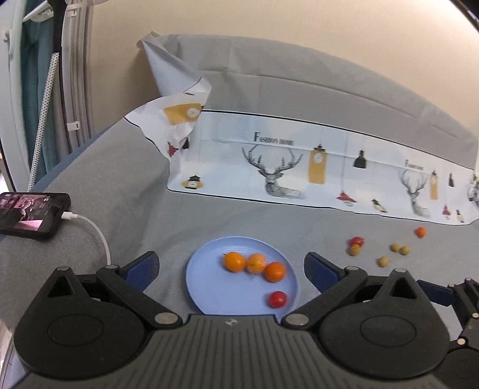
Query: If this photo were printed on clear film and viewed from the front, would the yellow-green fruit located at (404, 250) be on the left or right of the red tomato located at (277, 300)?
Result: Right.
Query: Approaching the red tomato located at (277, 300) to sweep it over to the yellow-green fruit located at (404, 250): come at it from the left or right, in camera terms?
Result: Left.
